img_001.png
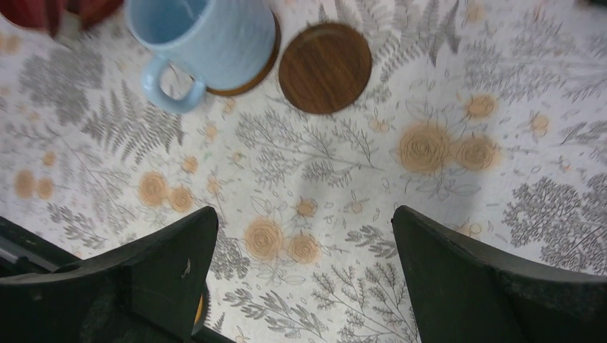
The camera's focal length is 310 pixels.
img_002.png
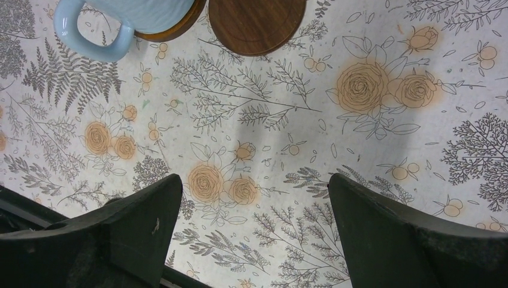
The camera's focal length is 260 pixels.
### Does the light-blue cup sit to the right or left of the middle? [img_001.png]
left

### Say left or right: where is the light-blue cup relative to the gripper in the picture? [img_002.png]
left

